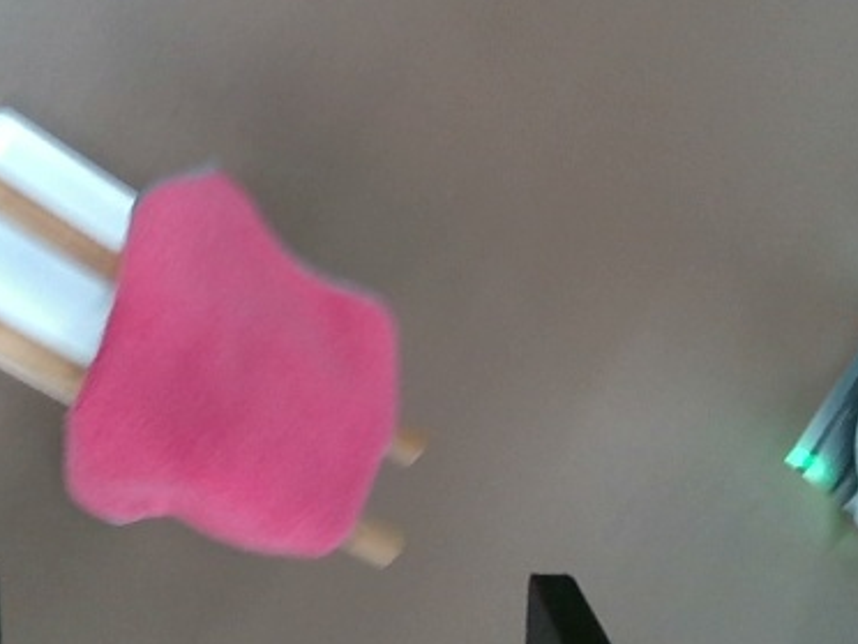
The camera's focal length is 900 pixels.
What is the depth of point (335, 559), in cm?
52.1
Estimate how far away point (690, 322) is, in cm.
57.9
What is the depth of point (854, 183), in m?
0.607
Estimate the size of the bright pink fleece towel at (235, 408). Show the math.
Physical size ≈ 12.5 cm
Opposite edges: (197, 529), (285, 252)
Apparent size = sqrt((285 - 197)^2 + (529 - 252)^2) = 291 px
